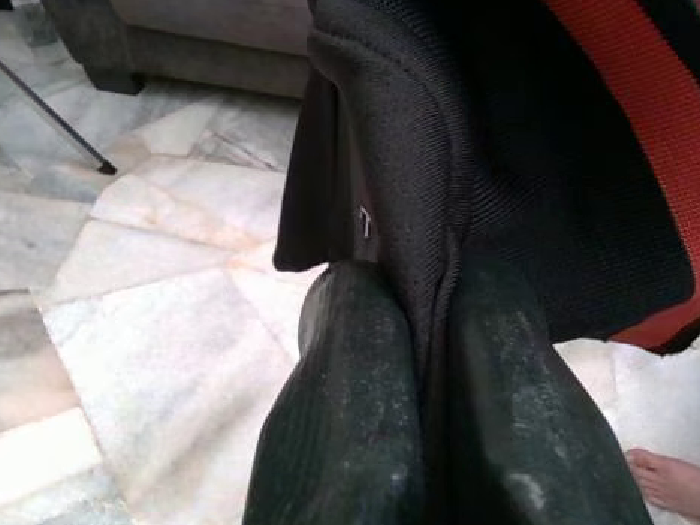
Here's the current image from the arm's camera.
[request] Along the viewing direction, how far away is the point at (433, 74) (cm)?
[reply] 8.7 centimeters
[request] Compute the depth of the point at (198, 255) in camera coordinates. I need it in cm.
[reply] 114.6 centimeters
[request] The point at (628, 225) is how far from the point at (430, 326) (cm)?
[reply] 4.6 centimeters
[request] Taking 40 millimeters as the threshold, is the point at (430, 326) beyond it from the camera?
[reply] yep
